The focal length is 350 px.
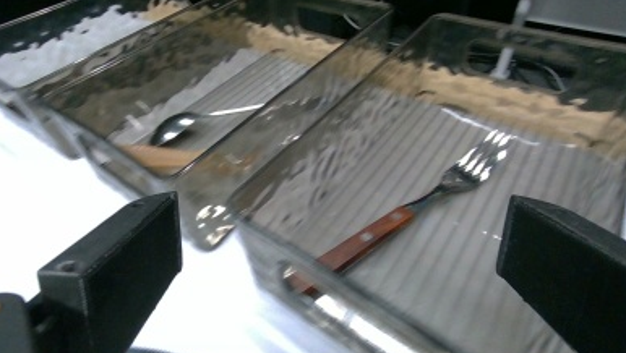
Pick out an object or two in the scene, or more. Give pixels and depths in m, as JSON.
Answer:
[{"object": "wooden-handled fork", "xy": [412, 211], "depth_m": 0.243}]

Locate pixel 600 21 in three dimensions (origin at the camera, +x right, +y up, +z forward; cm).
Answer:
(99.3, 53.5, 124.8)

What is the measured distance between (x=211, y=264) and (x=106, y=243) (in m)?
0.178

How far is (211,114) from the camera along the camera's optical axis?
0.350 m

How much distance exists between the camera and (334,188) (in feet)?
0.886

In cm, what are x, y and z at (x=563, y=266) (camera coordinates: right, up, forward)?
(5.3, -1.9, 7.5)

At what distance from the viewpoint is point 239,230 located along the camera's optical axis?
0.171 m

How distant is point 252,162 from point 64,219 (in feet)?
0.535

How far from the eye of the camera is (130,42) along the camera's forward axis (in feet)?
1.031

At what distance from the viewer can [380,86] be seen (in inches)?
10.57

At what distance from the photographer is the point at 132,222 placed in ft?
0.235

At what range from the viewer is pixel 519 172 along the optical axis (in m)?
0.272

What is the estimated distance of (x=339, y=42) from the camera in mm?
380

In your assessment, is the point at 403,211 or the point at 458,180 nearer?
the point at 403,211

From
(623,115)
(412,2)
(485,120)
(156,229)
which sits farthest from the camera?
(412,2)

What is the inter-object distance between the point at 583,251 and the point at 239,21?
0.378 metres

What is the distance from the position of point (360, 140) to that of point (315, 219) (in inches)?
2.91

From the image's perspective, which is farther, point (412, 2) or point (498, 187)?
point (412, 2)
